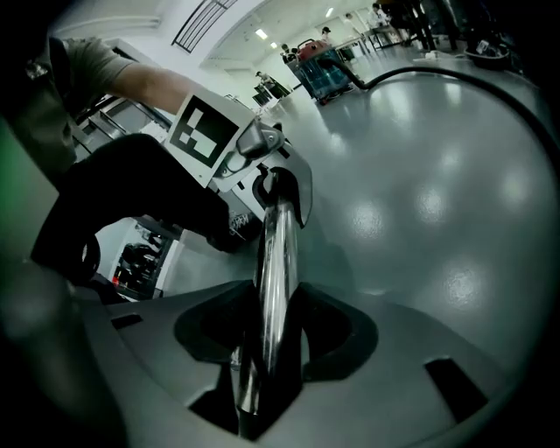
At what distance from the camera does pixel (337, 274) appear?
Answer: ~252 mm
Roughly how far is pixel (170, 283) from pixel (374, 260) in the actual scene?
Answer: ~1674 mm
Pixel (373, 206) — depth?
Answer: ~266 mm
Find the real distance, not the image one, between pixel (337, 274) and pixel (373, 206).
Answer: ~174 mm
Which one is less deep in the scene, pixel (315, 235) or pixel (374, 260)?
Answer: pixel (374, 260)
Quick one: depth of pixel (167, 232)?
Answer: ~1553 mm
